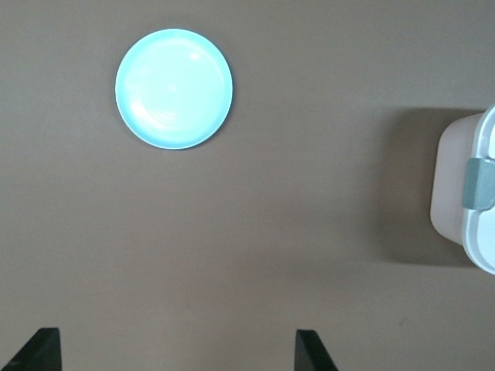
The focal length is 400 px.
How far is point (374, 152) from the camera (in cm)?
64.6
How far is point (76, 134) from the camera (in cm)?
65.6
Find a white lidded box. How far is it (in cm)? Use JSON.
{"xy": [491, 228], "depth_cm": 50.3}
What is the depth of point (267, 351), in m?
0.69
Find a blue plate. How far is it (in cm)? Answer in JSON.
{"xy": [175, 89], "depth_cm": 63.7}
